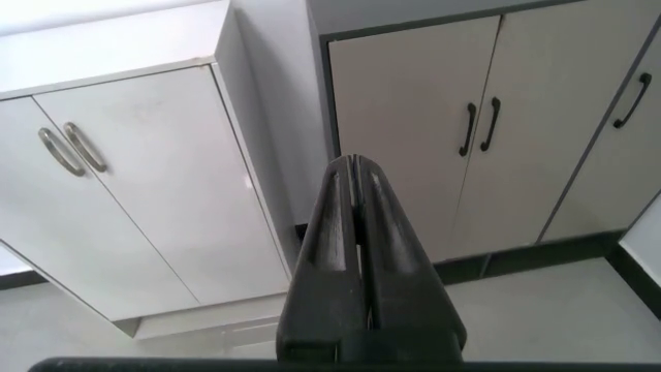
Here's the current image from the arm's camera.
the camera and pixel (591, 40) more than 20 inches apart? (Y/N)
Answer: Y
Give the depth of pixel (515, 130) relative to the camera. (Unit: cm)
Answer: ~78.9 centimeters
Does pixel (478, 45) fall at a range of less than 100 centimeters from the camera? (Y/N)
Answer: Y
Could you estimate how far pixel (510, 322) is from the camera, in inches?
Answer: ~41.8 inches
